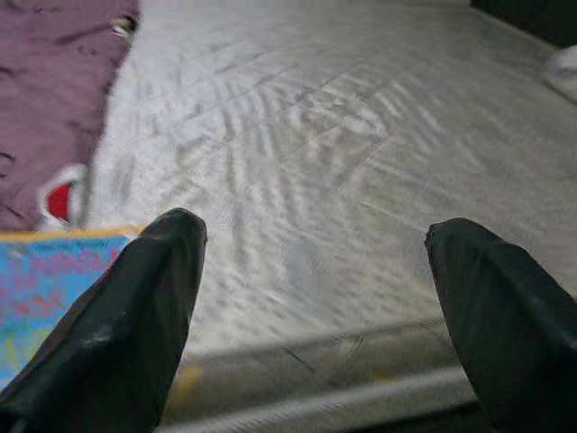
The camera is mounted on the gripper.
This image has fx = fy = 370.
Q1. Taking the spot at pixel (243,200) as the closer one, how much farther is the spot at pixel (352,69)?
A1. 38.3 centimeters

Q2. Tell me the distance between the camera and the spot at pixel (325,185).
A2. 52.4 centimeters

Q3. How much farther off is the spot at pixel (105,80) than the spot at pixel (306,304)?
A3. 27.4 centimeters

Q4. Give me the depth of the spot at pixel (422,391).
A4. 41.3 centimeters

Q5. What distance is the spot at pixel (351,337) from the camera at?
A5. 35.5 centimeters

Q6. How far do you reckon the spot at pixel (352,69) is from the spot at pixel (105,80)?
A6. 53.3 centimeters

Q7. How far does the spot at pixel (243,200) sit from the spot at pixel (306,304)?
A7. 17.0 centimeters

